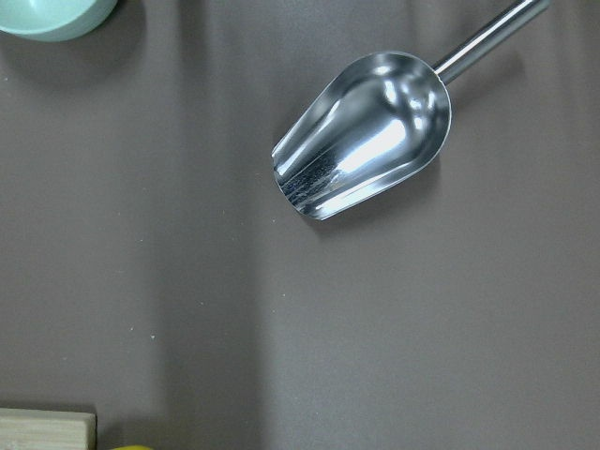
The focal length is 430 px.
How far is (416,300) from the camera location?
0.367m

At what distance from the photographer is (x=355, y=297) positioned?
1.212ft

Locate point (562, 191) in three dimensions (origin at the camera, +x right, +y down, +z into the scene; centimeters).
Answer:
(22.0, -2.7, 36.5)

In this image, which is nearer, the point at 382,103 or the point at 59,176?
the point at 382,103

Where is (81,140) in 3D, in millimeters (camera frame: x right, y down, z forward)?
(-195, -74, 384)

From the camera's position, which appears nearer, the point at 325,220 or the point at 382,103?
the point at 382,103

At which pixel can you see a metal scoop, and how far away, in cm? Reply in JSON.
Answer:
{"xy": [367, 132], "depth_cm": 34.7}

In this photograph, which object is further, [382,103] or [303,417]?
[303,417]

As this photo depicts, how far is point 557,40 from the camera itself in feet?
1.209

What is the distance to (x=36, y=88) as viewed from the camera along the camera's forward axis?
0.387 meters

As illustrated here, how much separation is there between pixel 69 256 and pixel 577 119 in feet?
1.488

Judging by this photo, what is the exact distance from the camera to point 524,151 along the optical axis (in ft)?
1.204

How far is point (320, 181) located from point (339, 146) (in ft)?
0.105

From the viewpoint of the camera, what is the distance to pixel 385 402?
36.6 cm

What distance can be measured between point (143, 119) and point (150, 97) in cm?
2.1

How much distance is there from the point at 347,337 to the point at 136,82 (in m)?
0.289

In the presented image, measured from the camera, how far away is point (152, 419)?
0.374 meters

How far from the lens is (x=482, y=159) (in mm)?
368
